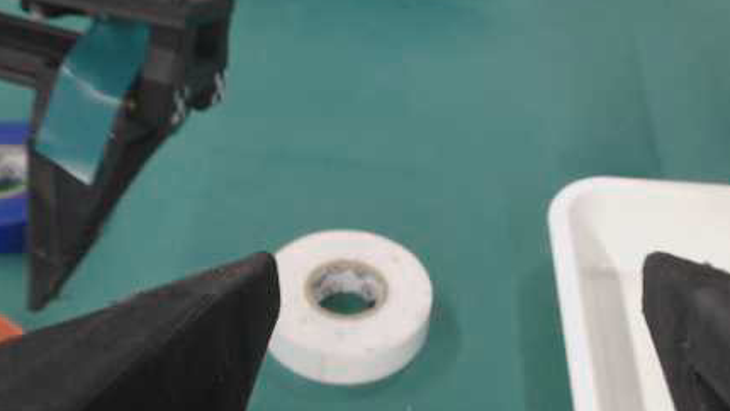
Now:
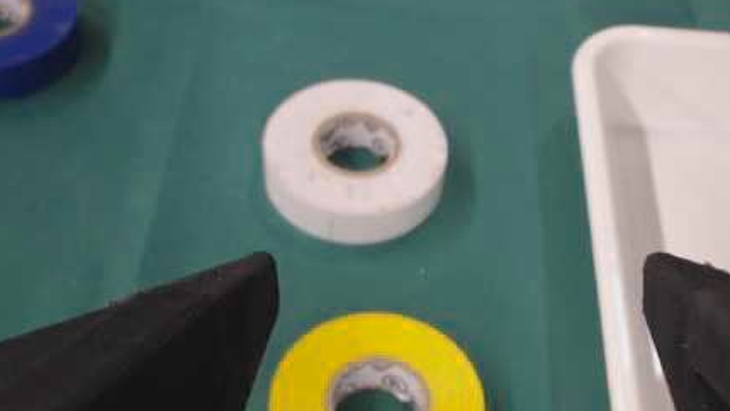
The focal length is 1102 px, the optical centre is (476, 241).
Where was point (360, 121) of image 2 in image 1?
[349, 268]
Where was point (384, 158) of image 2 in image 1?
[373, 302]
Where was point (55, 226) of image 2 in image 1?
hidden
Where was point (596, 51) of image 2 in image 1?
[570, 200]
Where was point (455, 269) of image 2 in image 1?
[441, 407]
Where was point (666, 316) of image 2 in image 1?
on the gripper
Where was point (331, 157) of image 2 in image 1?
[323, 302]
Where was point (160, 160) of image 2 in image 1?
hidden
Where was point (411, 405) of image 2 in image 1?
out of view
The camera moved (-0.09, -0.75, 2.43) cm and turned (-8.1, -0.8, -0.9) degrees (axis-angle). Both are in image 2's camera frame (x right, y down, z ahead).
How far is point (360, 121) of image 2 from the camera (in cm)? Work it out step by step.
Match in image 1: (349, 268)
Lens distortion: small
Without the rotation = (349, 268) rotated by (8.1, 0.8, 0.9) degrees = (365, 110)
Shift in y = 110 - 121 = -11 px
Pixels from centre = 110 - 241 = -131 px
Depth = (focal length * move down - pixels from centre * move ahead) / shift = (1102 * (-0.75) - (-131) * 2.43) / (-11) = (-826.5 - (-318.33)) / (-11) = -508.17 / (-11) = 46.2 cm
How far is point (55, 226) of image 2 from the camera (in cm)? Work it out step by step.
Match in image 1: hidden, so can't triangulate
Depth ~ 41.6 cm
